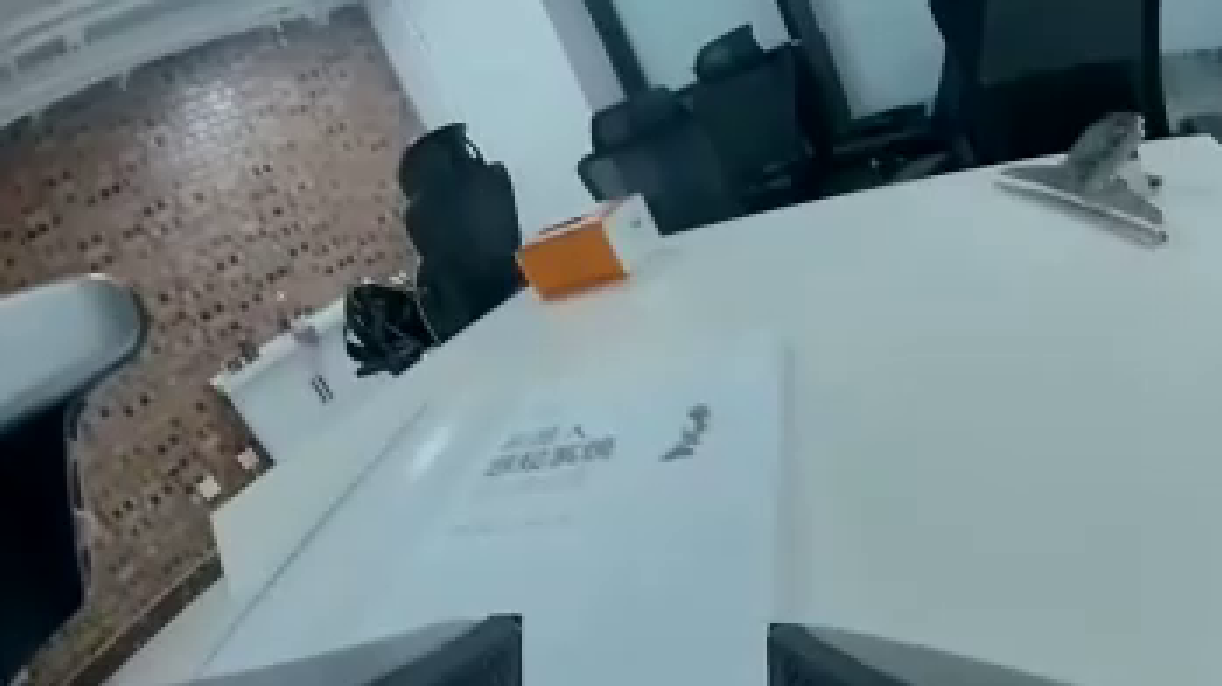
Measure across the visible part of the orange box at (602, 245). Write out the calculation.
True size ≈ 16.7 cm
Opposite edges: (526, 279), (651, 224)
Size in pixels = √((651 − 526)² + (279 − 224)²) = 137 px
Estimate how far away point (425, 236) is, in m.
1.262
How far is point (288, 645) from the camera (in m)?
0.216
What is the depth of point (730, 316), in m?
0.350
